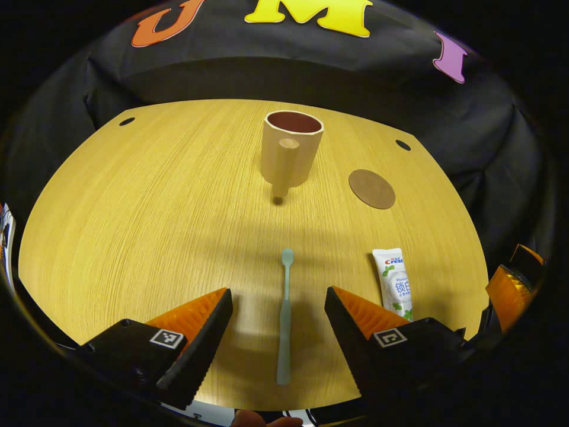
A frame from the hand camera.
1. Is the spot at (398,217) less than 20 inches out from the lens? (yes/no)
yes
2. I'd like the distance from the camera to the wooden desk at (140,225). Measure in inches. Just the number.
7.6
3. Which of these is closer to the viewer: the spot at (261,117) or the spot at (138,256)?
spot at (138,256)
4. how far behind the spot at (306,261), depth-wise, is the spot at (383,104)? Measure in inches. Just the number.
9.2
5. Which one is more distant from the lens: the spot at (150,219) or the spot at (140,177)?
spot at (140,177)
